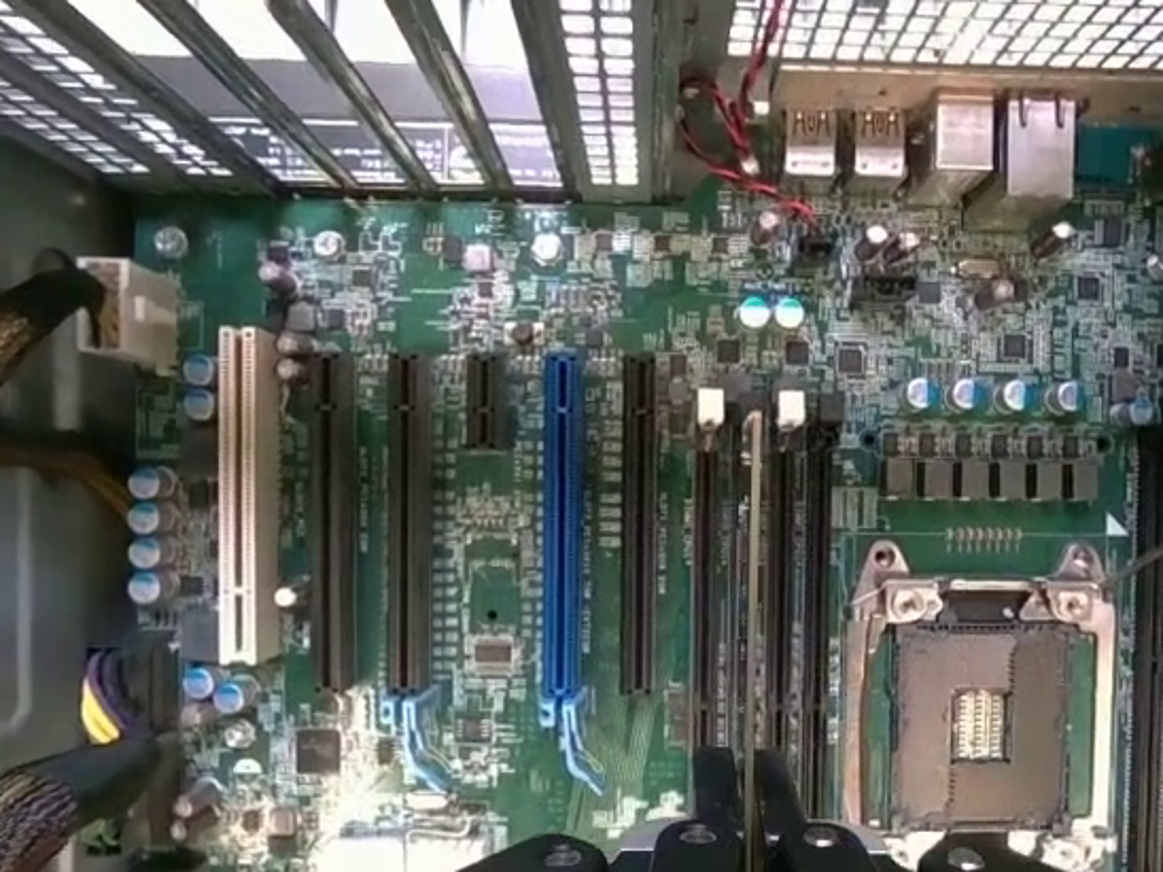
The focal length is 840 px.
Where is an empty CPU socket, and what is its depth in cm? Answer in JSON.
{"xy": [981, 711], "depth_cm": 23.3}
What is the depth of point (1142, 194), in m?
0.232
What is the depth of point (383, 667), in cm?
22.8
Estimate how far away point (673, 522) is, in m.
0.229
